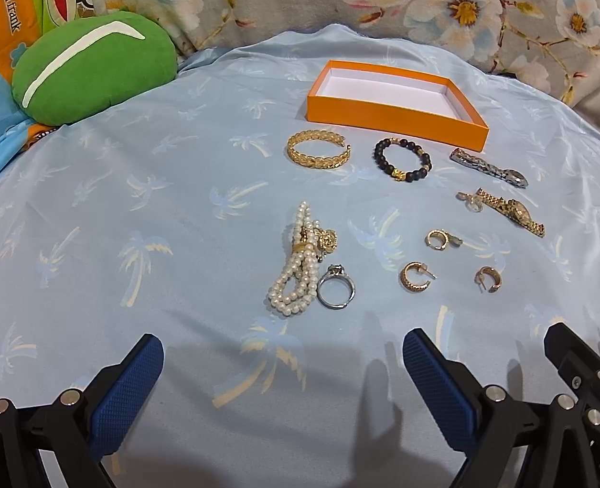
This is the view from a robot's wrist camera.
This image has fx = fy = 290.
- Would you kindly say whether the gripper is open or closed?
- It is open
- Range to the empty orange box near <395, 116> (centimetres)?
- 27.8 centimetres.
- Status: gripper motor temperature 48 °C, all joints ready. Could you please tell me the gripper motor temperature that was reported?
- The reported gripper motor temperature is 48 °C.
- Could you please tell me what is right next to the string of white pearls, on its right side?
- A silver ring
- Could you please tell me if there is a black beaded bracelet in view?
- Yes, there is
